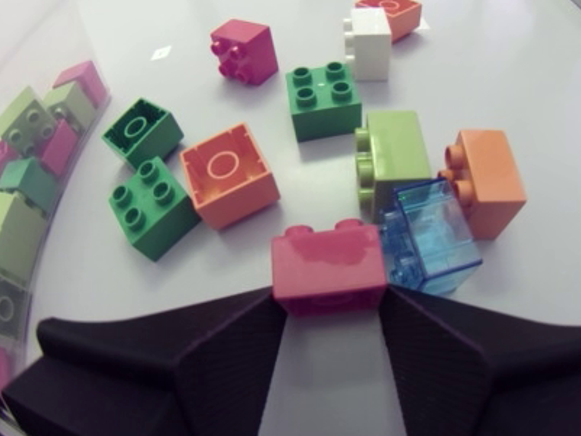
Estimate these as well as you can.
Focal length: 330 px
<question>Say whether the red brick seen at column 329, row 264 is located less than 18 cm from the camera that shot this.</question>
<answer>yes</answer>
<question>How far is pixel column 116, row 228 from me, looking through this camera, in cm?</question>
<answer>approximately 15.0 cm</answer>
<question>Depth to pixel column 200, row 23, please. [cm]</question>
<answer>approximately 23.7 cm</answer>
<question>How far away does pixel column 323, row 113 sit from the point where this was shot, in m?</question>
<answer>approximately 0.139 m</answer>
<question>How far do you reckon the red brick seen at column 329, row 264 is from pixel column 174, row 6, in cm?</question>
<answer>approximately 31.9 cm</answer>
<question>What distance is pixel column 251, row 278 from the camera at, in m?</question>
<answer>approximately 0.126 m</answer>
